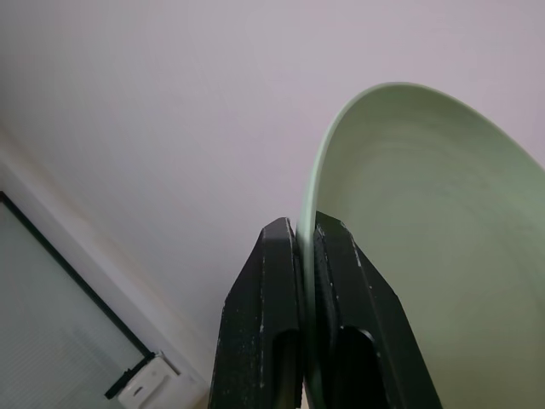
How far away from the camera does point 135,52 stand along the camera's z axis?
823 mm

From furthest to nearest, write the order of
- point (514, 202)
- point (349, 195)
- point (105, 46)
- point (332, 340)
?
point (105, 46)
point (514, 202)
point (349, 195)
point (332, 340)

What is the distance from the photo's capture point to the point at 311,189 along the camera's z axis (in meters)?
0.09

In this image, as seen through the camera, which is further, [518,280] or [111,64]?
[111,64]

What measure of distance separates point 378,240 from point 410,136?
0.189 feet

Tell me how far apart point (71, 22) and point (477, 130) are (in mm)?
1017

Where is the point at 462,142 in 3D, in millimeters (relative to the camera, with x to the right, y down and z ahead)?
(99, -31, 170)

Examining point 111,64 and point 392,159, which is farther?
point 111,64

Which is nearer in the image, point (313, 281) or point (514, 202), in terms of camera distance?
point (313, 281)

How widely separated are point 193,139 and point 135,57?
0.806 feet

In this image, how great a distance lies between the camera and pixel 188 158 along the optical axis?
884 mm

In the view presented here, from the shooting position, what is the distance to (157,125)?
2.890 ft

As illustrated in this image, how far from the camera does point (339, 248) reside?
7.4 centimetres

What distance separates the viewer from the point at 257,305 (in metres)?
0.06

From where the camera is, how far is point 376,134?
0.14 meters

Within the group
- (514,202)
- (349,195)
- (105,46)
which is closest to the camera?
(349,195)

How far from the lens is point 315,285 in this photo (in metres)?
0.07

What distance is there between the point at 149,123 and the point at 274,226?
89.3 centimetres

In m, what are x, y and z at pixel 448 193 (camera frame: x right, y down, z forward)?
(0.089, -0.005, 0.166)

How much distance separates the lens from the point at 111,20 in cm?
81.8

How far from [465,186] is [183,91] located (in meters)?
0.76

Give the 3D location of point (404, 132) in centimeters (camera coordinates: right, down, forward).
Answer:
(6.2, -3.2, 15.3)

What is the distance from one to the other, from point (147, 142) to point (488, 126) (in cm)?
88.2
